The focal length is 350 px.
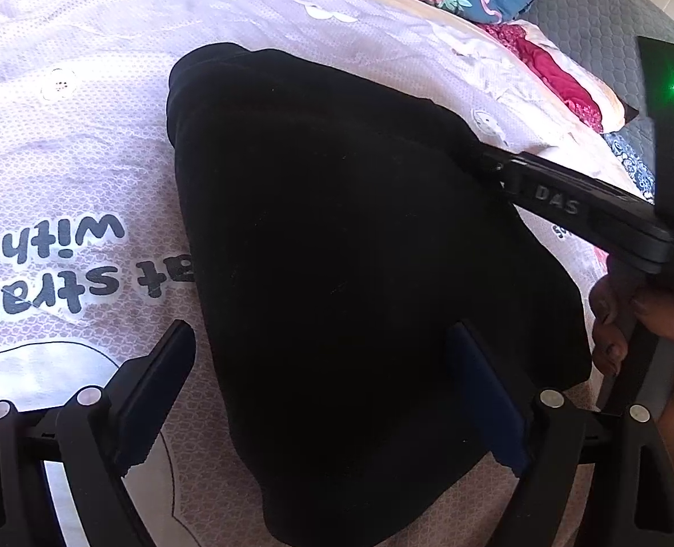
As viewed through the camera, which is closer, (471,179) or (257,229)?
(257,229)

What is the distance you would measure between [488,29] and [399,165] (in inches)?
46.78

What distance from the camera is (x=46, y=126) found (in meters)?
0.153

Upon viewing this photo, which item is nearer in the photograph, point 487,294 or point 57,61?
point 487,294

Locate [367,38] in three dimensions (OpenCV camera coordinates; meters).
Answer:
(0.043, -0.293, 0.371)

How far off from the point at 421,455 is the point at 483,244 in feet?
0.324

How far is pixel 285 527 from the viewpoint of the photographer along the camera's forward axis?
0.091 m

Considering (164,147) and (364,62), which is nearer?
(164,147)

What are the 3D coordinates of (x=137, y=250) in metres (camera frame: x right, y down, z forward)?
(-0.098, -0.009, 0.154)

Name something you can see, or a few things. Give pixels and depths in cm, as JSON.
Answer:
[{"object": "pink strawberry-print quilt", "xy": [33, 127], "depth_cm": 14.8}, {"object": "black garment", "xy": [349, 241], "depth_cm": 13.2}]

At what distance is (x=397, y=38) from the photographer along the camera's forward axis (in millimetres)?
407

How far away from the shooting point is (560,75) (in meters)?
0.798

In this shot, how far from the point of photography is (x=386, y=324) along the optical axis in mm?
121

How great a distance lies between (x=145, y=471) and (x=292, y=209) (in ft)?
0.401

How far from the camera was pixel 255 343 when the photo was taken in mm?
109

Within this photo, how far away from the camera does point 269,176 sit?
5.25 inches

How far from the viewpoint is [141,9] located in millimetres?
243

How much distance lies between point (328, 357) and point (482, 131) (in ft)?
1.168
